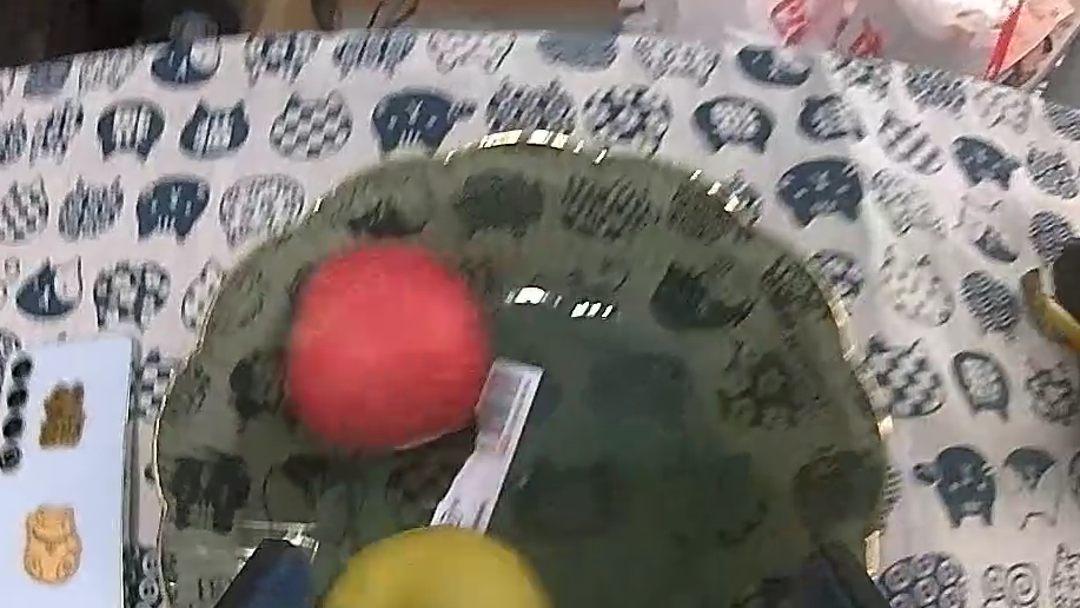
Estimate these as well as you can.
Q1. To swap the white phone and the red apple, which way should someone at the camera slide the white phone, left or right?
A: right
B: left
A1. A: right

Q2. In a left-right mirrored copy of this photo, which side shows the white phone, right or left?
A: right
B: left
A2. A: right

